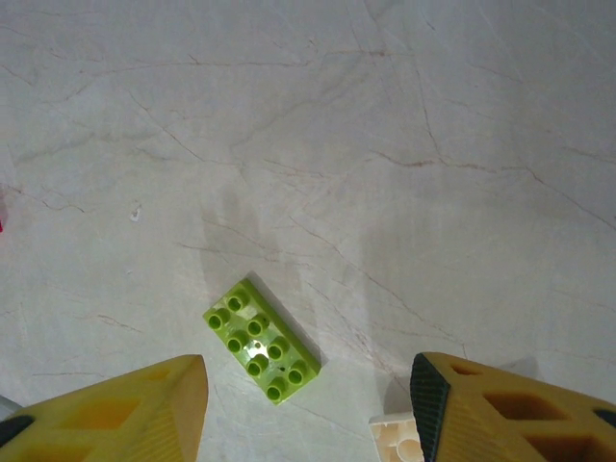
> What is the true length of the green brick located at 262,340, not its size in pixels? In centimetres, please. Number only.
6.1
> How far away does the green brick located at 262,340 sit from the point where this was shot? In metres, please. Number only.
0.198
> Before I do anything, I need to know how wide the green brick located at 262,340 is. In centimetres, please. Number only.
3.2
